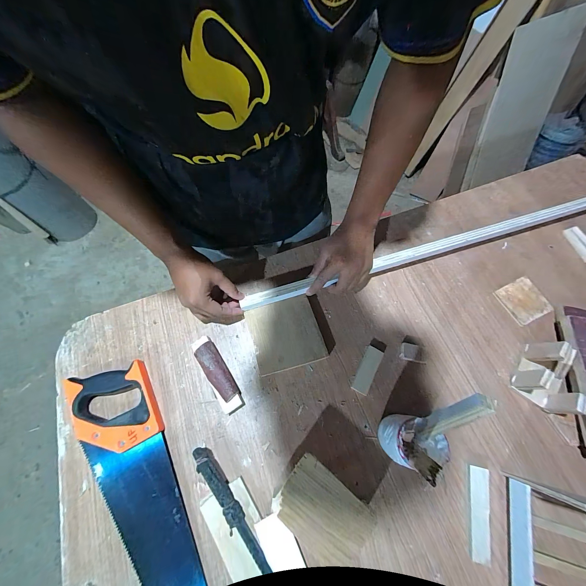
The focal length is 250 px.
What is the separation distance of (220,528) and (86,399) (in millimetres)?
284

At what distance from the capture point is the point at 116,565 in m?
0.34

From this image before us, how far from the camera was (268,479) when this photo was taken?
14.87 inches

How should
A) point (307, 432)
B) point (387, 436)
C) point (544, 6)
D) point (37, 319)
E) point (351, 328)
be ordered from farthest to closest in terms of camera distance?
point (37, 319) → point (544, 6) → point (351, 328) → point (307, 432) → point (387, 436)

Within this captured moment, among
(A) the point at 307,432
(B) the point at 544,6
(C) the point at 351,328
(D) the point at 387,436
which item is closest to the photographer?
(D) the point at 387,436

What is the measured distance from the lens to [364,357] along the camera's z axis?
0.44 m

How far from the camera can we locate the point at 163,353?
0.45m

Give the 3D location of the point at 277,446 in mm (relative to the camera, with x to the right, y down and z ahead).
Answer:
(-24, 238, 395)

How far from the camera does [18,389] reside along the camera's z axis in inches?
44.18

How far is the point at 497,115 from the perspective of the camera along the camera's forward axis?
1150mm

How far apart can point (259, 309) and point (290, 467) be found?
0.25m

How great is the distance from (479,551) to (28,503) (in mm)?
1464

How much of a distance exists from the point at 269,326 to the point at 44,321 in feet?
4.66

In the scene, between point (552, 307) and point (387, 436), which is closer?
point (387, 436)

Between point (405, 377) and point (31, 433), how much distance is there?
58.34 inches

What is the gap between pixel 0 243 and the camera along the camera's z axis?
1411 mm

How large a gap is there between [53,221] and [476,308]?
72.06 inches

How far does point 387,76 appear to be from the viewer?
0.34 meters

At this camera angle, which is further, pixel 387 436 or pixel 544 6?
pixel 544 6

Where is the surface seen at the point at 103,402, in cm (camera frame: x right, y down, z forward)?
(-30.9, 18.0, 41.6)

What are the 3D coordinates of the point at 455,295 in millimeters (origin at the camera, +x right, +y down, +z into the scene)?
(311, 4, 486)

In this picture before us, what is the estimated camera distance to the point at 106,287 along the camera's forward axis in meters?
1.31
